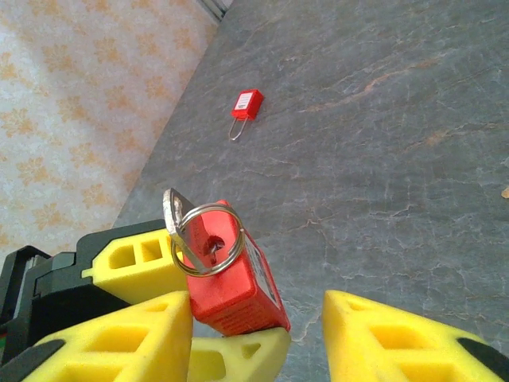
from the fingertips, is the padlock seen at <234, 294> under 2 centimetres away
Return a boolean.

True

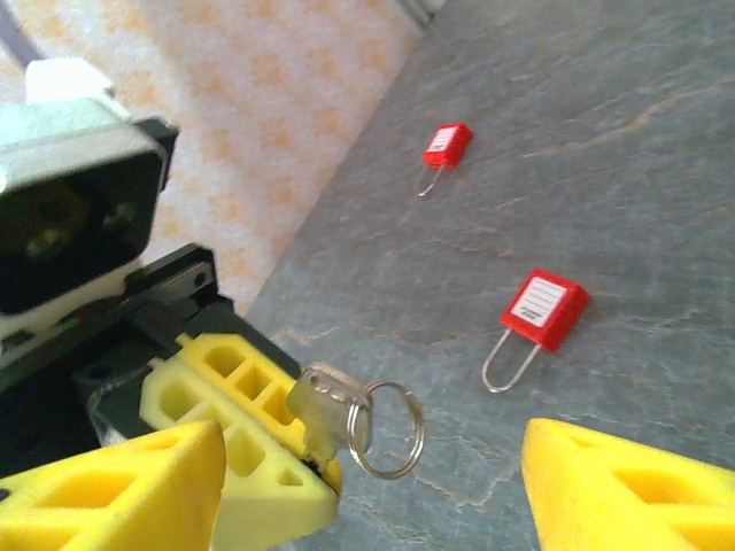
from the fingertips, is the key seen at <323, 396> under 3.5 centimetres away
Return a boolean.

True

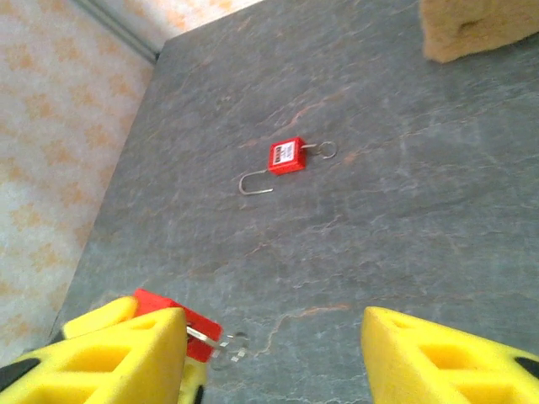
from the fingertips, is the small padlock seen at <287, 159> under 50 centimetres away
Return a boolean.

True

